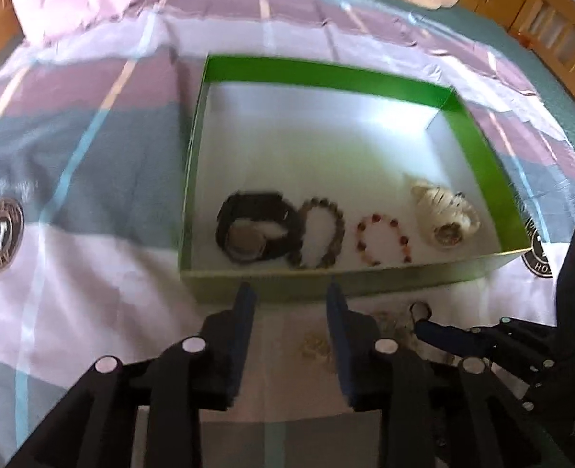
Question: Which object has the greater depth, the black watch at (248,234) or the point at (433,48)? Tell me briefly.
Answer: That's the point at (433,48).

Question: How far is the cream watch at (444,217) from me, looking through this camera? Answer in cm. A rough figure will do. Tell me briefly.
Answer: Estimated at 23 centimetres.

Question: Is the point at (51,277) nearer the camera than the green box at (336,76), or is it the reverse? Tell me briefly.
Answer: Going with the point at (51,277).

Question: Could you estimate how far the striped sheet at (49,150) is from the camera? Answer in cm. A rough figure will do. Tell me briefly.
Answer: 23 centimetres.

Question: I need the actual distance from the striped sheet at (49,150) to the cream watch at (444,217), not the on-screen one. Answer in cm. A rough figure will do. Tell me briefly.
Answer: Looks like 41 centimetres.

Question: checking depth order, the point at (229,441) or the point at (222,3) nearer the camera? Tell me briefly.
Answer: The point at (229,441) sits closer.

